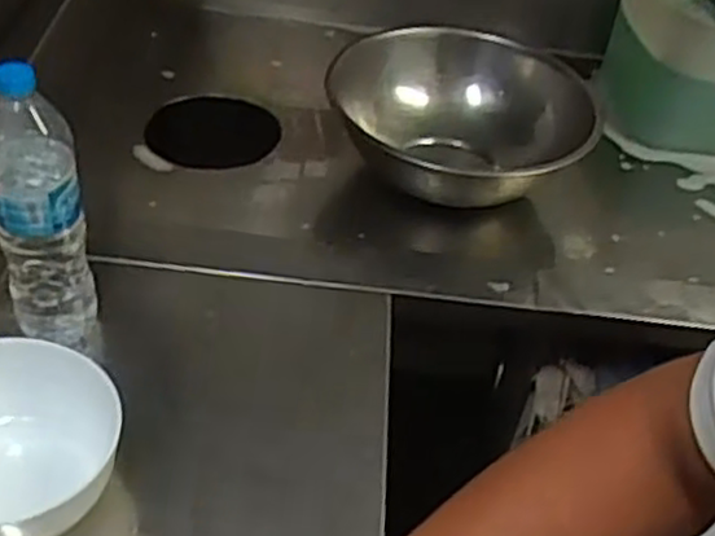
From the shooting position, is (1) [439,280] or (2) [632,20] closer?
(1) [439,280]

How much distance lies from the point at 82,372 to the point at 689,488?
528mm

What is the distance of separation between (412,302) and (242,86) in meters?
0.637

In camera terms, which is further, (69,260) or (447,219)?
(447,219)

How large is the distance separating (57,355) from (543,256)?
0.644 metres

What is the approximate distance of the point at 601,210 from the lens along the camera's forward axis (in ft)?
4.365

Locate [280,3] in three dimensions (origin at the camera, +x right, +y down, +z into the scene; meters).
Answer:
(-0.130, -0.440, 1.546)

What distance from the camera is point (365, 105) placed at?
1.272 meters

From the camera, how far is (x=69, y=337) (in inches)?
35.05

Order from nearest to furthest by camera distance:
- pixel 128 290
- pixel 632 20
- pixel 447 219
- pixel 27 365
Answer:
1. pixel 27 365
2. pixel 128 290
3. pixel 447 219
4. pixel 632 20

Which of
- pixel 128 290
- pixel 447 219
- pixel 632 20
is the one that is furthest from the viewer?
pixel 632 20

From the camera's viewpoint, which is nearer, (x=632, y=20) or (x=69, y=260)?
(x=69, y=260)

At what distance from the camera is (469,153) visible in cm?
128.0

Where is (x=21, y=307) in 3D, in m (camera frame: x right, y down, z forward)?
(-0.322, 0.038, 0.852)

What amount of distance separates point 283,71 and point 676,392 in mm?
1133

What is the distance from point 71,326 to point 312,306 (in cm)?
25.6

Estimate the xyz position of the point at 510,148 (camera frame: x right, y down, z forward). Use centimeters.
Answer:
(20.8, -16.1, 125.5)

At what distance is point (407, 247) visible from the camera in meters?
1.087

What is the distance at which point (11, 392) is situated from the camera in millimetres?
767

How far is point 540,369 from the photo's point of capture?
44.90 inches

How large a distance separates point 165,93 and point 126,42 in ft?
0.361

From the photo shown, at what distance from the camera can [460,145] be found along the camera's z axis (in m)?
1.285

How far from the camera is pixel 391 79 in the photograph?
1235mm
